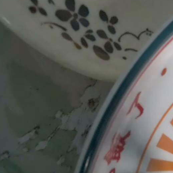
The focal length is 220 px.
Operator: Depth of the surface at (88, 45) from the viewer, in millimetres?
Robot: 92 mm
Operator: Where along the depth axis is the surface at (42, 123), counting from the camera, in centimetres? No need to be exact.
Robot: 10 cm
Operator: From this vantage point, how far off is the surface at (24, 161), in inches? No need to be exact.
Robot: 4 in
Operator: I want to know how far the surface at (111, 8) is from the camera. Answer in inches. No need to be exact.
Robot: 4 in
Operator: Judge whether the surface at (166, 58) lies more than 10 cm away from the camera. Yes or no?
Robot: no
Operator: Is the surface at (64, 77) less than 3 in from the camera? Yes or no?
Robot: no
